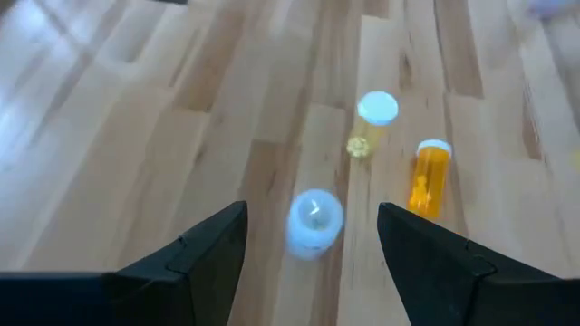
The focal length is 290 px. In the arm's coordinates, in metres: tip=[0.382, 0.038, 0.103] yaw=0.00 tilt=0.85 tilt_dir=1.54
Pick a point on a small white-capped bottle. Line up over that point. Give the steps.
Small white-capped bottle: at (315, 223)
Spot straight below the gripper: (299, 270)
Offset right in the picture ≈ 0.006 m
Offset up in the picture ≈ 0.017 m
Picture right, in the arm's axes = (cos(yaw), sin(yaw)) = (cos(0.00), sin(0.00)) = (1.000, 0.000)
Picture up, in the arm's axes = (-sin(yaw), cos(yaw)) = (0.000, 1.000)
Move = offset right · picture right + offset up · picture up = 0.006 · (1.000, 0.000) + 0.017 · (0.000, 1.000) = (0.006, 0.017) m
Target = tip + move = (0.382, 0.038) + (0.006, 0.017) = (0.388, 0.055) m
Distance to move = √(0.006² + 0.017²) = 0.018 m
Lined up already (within 0.02 m)? 0.018 < 0.02, so yes
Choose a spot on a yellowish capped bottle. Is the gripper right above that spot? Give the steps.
Yellowish capped bottle: at (375, 115)
Spot straight below the gripper: (299, 270)
Offset right in the picture ≈ 0.051 m
Offset up in the picture ≈ 0.093 m
Picture right, in the arm's axes = (cos(yaw), sin(yaw)) = (cos(0.00), sin(0.00)) = (1.000, 0.000)
Picture up, in the arm's axes = (-sin(yaw), cos(yaw)) = (0.000, 1.000)
Move = offset right · picture right + offset up · picture up = 0.051 · (1.000, 0.000) + 0.093 · (0.000, 1.000) = (0.051, 0.093) m
Target = tip + move = (0.382, 0.038) + (0.051, 0.093) = (0.433, 0.131) m
Distance to move = √(0.051² + 0.093²) = 0.106 m
Lined up (within 0.02 m)? 0.106 ≥ 0.02, so no
